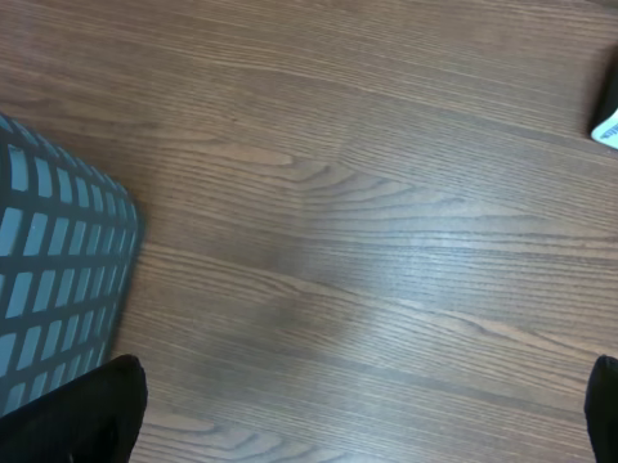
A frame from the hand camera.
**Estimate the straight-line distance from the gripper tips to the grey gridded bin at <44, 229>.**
0.242 metres.

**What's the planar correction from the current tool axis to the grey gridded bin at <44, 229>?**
Left: 0.187 metres, then down: 0.034 metres.

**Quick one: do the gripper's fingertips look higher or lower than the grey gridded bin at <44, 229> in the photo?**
Lower.

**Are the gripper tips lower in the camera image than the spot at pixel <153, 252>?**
Yes.

